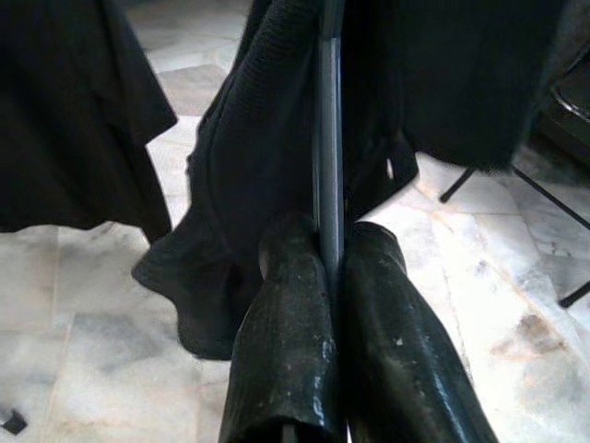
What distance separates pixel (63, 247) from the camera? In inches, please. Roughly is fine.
From the lens, pixel (63, 247) is about 34 in away.
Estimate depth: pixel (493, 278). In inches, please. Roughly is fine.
From the lens, pixel (493, 278) is about 40 in away.
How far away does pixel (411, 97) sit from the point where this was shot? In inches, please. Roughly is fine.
Pixel (411, 97) has a depth from the camera of 4 in.
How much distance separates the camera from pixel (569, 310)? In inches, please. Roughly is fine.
Measured from the camera, pixel (569, 310) is 39 in away.
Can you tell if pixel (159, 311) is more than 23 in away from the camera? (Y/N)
Y
